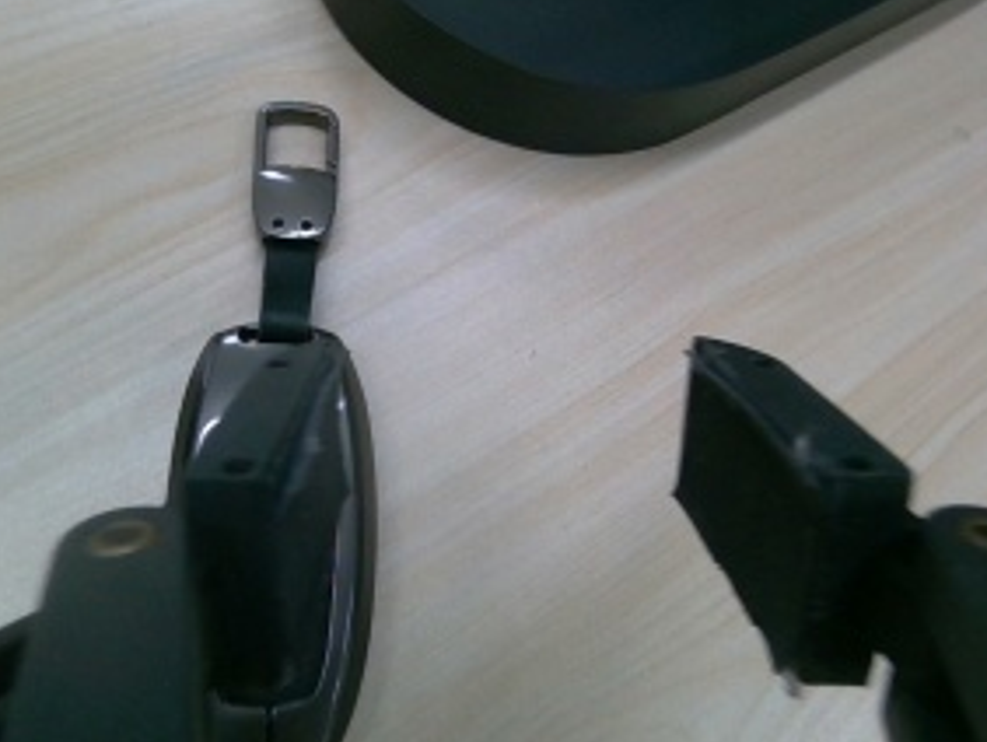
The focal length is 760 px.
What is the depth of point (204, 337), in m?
0.177
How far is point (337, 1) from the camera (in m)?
0.206
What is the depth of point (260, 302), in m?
0.170
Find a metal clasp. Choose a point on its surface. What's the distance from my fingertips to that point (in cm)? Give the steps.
Where the fingertips would meet: pixel (506, 400), depth ≈ 11.4 cm
Metal clasp: pixel (295, 190), depth ≈ 18.4 cm
Forward = object depth − fingertip depth = 18.4 − 11.4 = 7.0 cm
Right of the fingertips ≈ -4.5 cm
Down from the fingertips ≈ -4.6 cm
Distance = √(forward² + right² + down²) = √(7.0² + (-4.5)² + (-4.6)²) = 9.5 cm
